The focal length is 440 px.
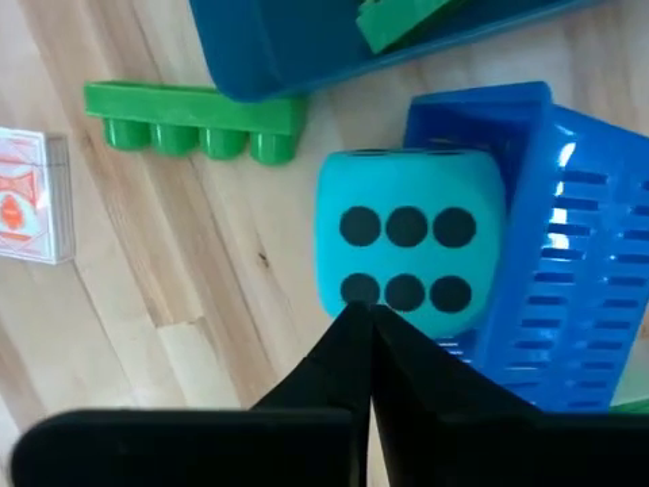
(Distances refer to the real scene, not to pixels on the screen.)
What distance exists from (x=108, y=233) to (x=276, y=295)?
0.130 m

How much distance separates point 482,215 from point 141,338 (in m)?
0.282

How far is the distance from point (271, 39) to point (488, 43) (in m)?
0.120

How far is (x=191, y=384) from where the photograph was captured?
33.0cm

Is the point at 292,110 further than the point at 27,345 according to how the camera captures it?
No

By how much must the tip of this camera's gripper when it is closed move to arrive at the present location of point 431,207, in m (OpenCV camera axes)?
(0.022, -0.030, 0.027)

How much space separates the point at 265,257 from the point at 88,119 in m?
0.152

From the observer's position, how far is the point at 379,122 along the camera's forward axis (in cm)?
25.3

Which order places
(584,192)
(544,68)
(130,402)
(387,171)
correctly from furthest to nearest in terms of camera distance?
(130,402)
(544,68)
(387,171)
(584,192)

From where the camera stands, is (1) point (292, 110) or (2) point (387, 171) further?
(1) point (292, 110)

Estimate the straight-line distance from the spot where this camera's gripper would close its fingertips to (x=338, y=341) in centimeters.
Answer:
2.9

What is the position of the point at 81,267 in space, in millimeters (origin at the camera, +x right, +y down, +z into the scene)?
(-181, 18, 327)

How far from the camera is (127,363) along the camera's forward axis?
33.9 cm

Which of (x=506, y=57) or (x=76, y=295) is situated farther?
(x=76, y=295)

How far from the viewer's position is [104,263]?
1.052 feet

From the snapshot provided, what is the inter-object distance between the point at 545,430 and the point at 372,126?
0.773 ft

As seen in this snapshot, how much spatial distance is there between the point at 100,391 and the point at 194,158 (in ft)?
0.689

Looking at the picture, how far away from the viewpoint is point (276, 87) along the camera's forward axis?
249 millimetres

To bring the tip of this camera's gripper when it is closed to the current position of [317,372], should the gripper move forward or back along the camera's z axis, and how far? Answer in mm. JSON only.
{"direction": "back", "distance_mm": 40}

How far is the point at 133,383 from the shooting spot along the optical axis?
343 millimetres

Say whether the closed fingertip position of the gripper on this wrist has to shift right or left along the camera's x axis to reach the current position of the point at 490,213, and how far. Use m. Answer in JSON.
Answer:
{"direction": "right", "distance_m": 0.039}

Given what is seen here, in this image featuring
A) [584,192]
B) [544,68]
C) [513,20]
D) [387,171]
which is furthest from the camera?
[544,68]

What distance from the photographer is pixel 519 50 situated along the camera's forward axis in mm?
228

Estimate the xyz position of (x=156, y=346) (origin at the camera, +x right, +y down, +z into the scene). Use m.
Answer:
(-0.126, 0.078, 0.329)

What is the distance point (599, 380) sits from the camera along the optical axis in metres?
0.135

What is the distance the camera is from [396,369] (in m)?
0.074

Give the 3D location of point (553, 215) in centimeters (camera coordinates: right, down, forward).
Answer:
(6.1, -0.7, 11.6)
